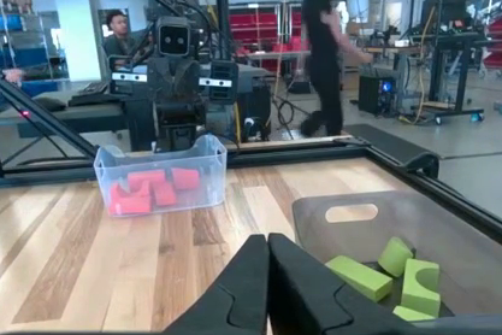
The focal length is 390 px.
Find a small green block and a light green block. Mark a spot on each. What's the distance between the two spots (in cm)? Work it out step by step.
Small green block: pixel (396, 253), depth ≈ 39.9 cm
Light green block: pixel (370, 281), depth ≈ 37.0 cm
Difference across the image ≈ 4.3 cm
Depth difference = 39.9 - 37.0 = 2.9 cm
Straight-line distance = √(difference across the image² + depth difference²) = √(4.3² + 2.9²) = 5.2 cm
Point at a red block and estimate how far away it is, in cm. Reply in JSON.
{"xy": [184, 176], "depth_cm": 57.3}
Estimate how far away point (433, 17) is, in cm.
429.3
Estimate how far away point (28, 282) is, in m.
0.429
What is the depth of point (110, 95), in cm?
118.3
